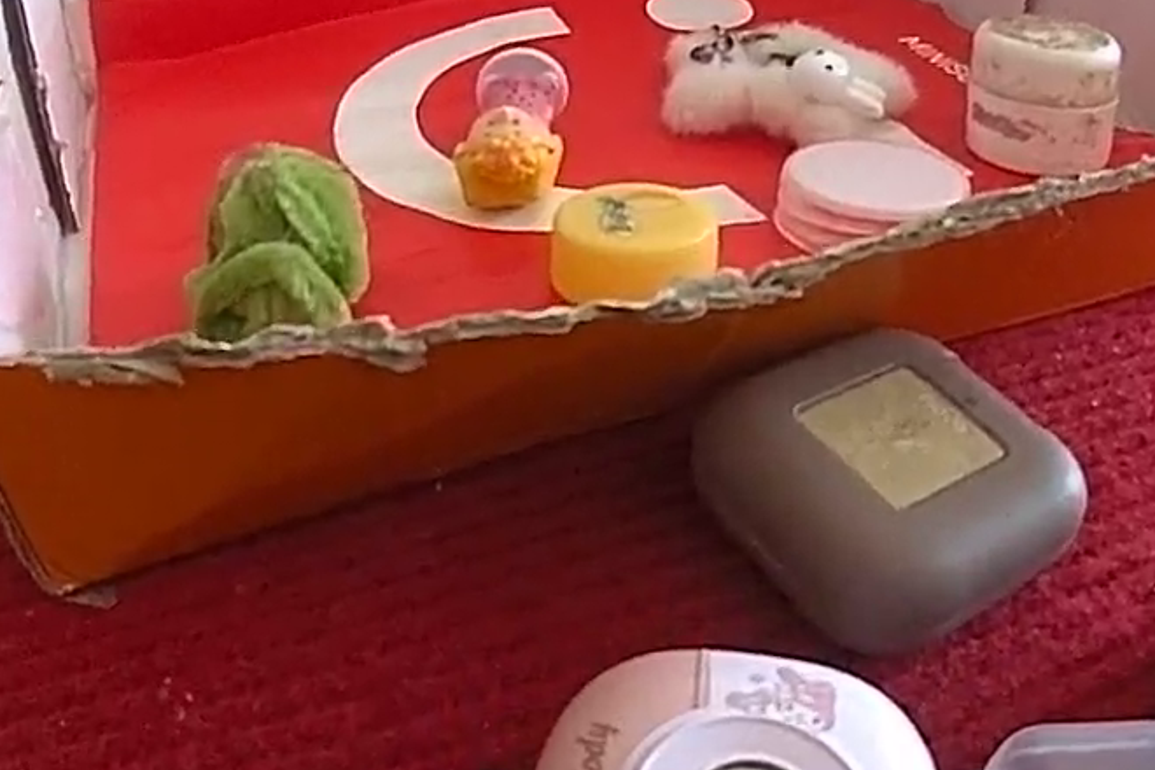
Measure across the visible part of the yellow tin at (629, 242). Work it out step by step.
Real size ~ 2.9 cm
Edges: (550, 247), (720, 237)
Size in pixels = sqrt((720 - 550)**2 + (247 - 237)**2) = 170 px
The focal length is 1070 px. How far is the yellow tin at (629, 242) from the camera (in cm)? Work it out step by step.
Distance from the camera = focal length * real size / size in pixels = 1070 * 2.9 / 170 = 18.3 cm
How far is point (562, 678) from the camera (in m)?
0.140
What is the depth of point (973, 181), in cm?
23.0
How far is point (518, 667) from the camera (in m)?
0.141
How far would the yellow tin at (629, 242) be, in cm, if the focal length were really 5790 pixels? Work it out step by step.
Distance from the camera = focal length * real size / size in pixels = 5790 * 2.9 / 170 = 98.8 cm
